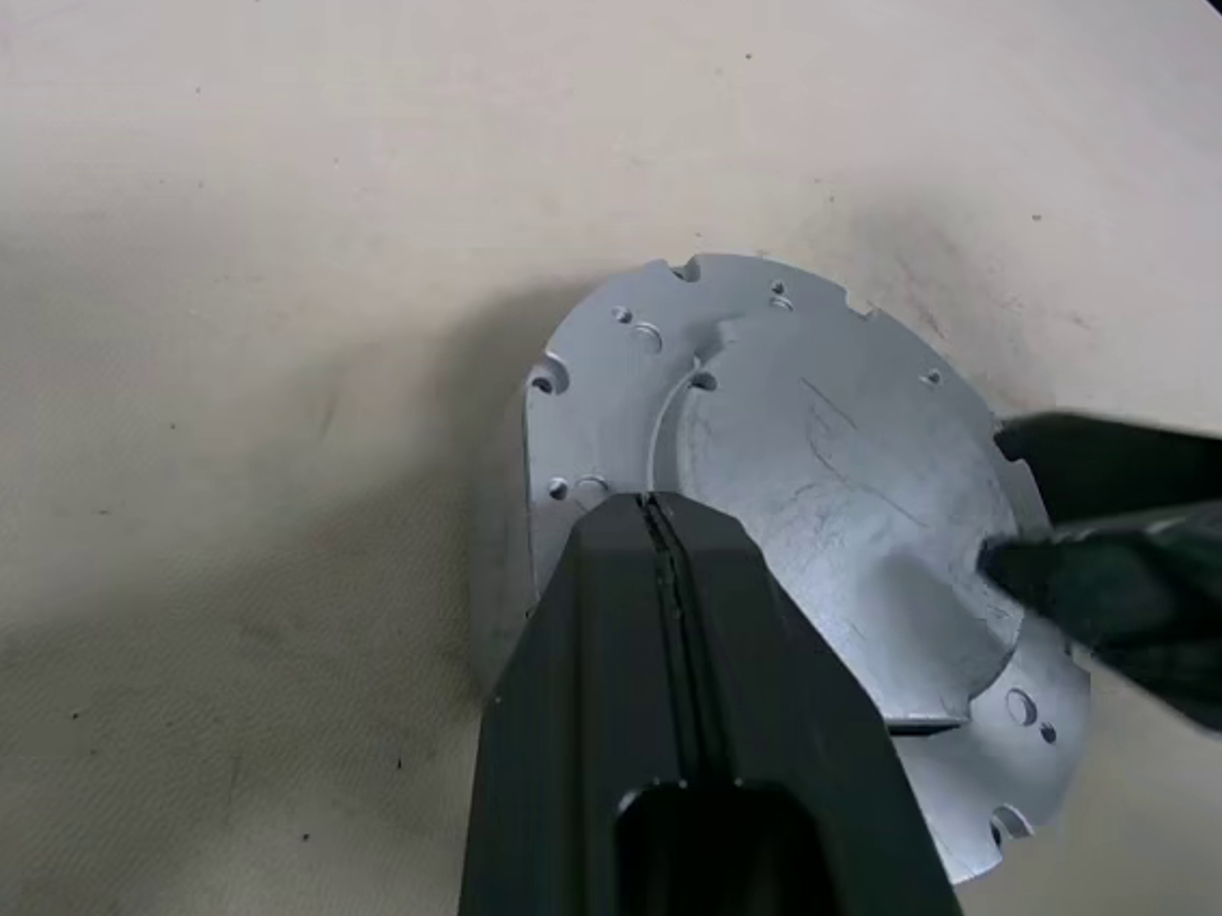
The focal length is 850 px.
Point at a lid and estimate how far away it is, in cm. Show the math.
Position in the image: (813, 511)
Edges: (544, 350), (1089, 709)
Apparent size = sqrt((1089 - 544)**2 + (709 - 350)**2) = 653 px
Actual size ~ 9.5 cm
Distance = focal length * actual size / apparent size = 850 * 9.5 / 653 = 12.4 cm
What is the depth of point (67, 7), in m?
0.150
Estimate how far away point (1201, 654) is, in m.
0.116
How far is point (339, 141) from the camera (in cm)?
16.4
